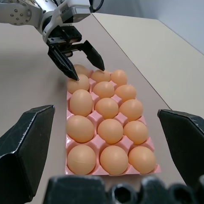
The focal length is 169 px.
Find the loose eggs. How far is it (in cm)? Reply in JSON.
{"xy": [106, 128], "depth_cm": 25.5}
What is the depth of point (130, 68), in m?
0.467
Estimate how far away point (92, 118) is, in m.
0.272
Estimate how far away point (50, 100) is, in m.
0.327
